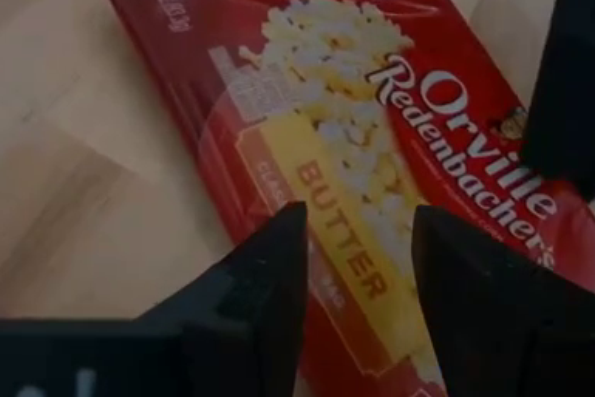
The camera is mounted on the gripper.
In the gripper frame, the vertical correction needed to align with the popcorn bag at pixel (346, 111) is 0.7 inches up.
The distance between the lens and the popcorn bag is 5.1 inches.
